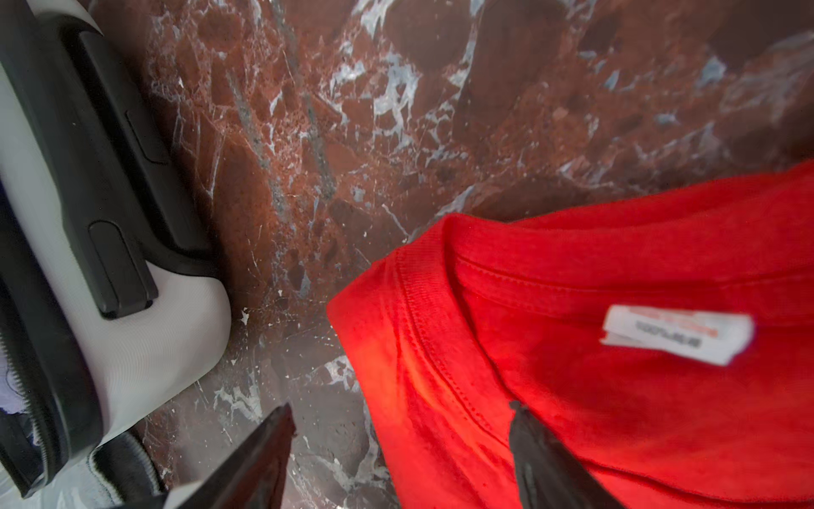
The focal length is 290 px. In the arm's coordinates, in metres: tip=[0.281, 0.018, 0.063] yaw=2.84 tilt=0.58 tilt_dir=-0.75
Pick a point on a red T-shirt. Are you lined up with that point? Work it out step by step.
Red T-shirt: at (467, 322)
Going straight down, the gripper lands at: (436, 362)
Gap right in the image ≈ 0.011 m
Gap up in the image ≈ 0.018 m
Image right, in the arm's axes = (cos(yaw), sin(yaw)) = (cos(2.84), sin(2.84)) = (-0.955, 0.297)
Image up, in the arm's axes = (-sin(yaw), cos(yaw)) = (-0.297, -0.955)
Move = gap right × image right + gap up × image up = 0.011 × (-0.955, 0.297) + 0.018 × (-0.297, -0.955) = (-0.016, -0.014) m
Target = tip + move = (0.281, 0.018) + (-0.016, -0.014) = (0.265, 0.004) m
Distance to move = √((-0.016)² + (-0.014)²) = 0.021 m
Lined up (within 0.02 m)? 0.021 ≥ 0.02, so no
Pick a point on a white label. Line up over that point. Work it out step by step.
White label: at (705, 336)
Going straight down, the gripper lands at: (436, 362)
Gap right in the image ≈ 0.083 m
Gap up in the image ≈ 0.030 m
Image right, in the arm's axes = (cos(yaw), sin(yaw)) = (cos(2.84), sin(2.84)) = (-0.955, 0.297)
Image up, in the arm's axes = (-sin(yaw), cos(yaw)) = (-0.297, -0.955)
Move = gap right × image right + gap up × image up = 0.083 × (-0.955, 0.297) + 0.030 × (-0.297, -0.955) = (-0.088, -0.004) m
Target = tip + move = (0.281, 0.018) + (-0.088, -0.004) = (0.193, 0.014) m
Distance to move = √((-0.088)² + (-0.004)²) = 0.088 m
Lined up before moving (within 0.02 m)? 0.088 ≥ 0.02, so no
